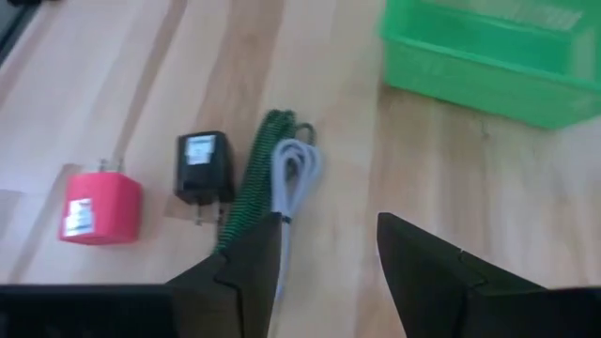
What is the remaining forward travel for the fingers to reach the pink charger at pixel (103, 201)?
6.4 cm
Is the black charger at pixel (205, 164) inside 30 cm of the manipulator's finger tips?
Yes
Is the pink charger at pixel (103, 201) on the gripper's line, within 5 cm?
No
